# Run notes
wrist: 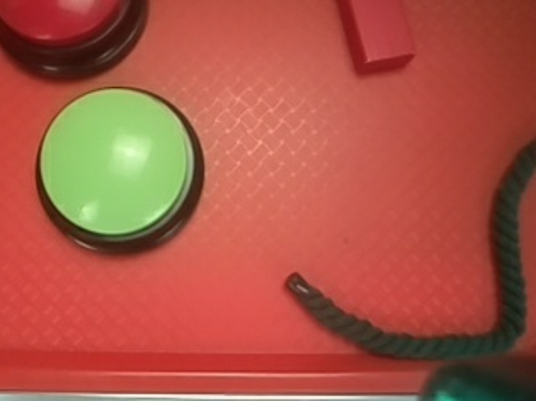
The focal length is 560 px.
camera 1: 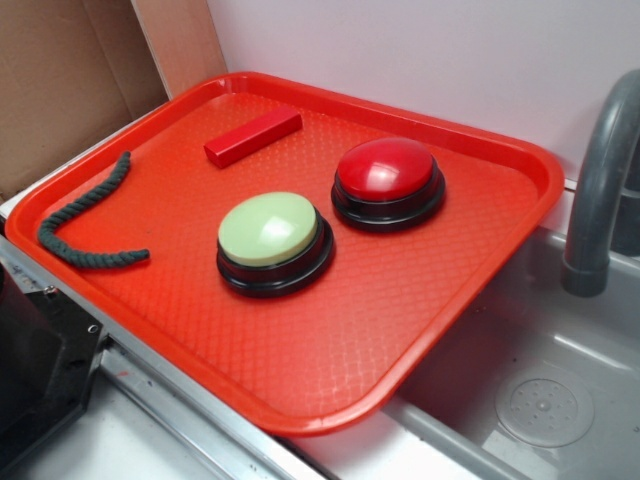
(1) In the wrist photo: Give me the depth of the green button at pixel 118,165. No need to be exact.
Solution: 27 cm
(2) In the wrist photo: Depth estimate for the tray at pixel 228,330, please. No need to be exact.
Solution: 30 cm
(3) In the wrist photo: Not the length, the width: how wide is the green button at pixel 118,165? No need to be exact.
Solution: 7 cm
